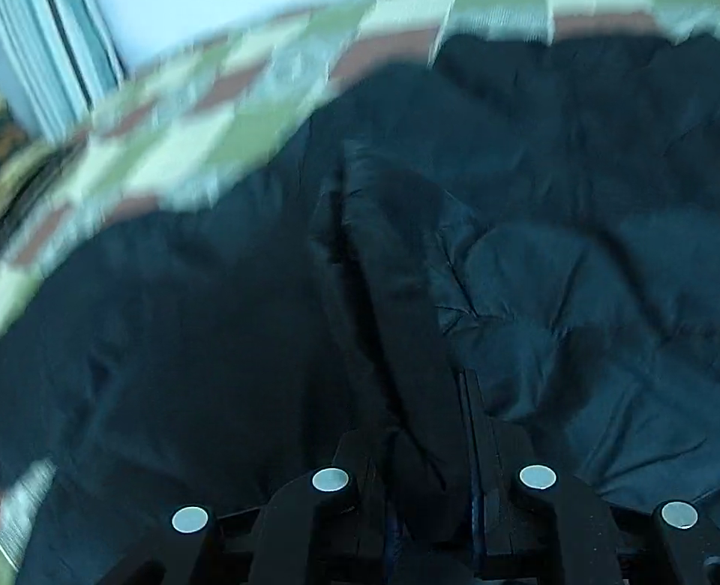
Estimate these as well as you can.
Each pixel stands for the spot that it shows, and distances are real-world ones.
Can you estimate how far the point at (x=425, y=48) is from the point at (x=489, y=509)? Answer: 350 mm
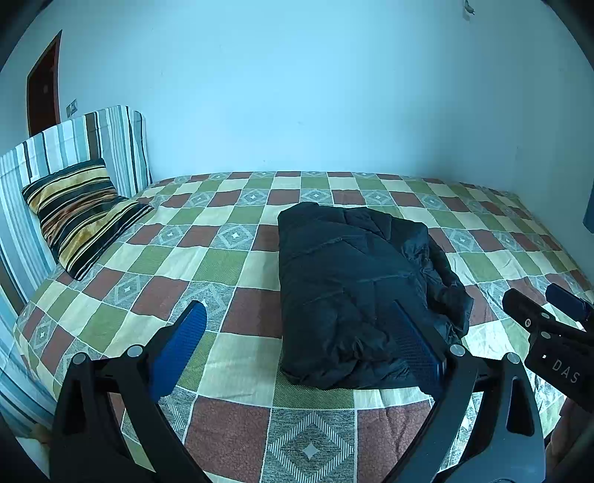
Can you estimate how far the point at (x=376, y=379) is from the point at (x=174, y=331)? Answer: 235 mm
